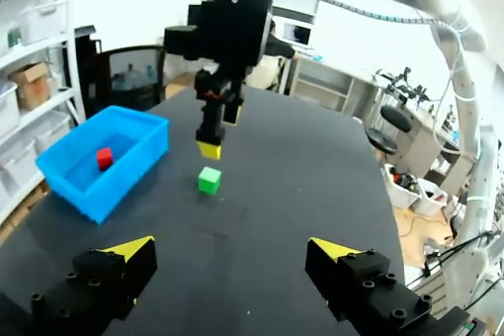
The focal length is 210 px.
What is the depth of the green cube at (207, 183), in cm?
35.3
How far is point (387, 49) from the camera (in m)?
2.053
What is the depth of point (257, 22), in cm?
15.6
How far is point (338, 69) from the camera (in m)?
2.120
